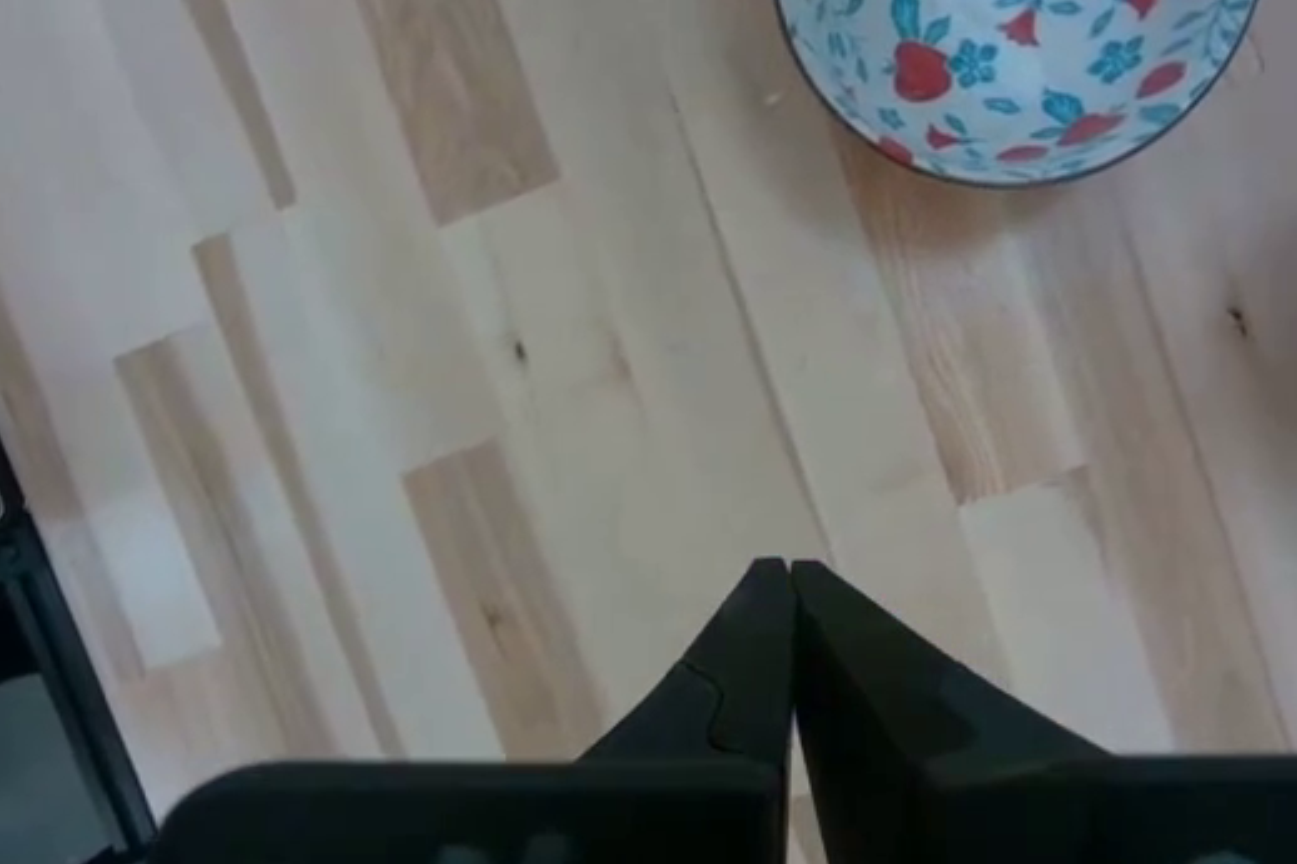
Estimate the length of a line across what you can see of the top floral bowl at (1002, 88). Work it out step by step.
True size ≈ 10.1 cm
Edge pixels: (817, 90), (1208, 90)
Size in the image = 1208 - 817 = 391 px
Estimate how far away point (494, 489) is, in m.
0.28
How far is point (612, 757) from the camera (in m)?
0.06
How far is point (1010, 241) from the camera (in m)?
0.26
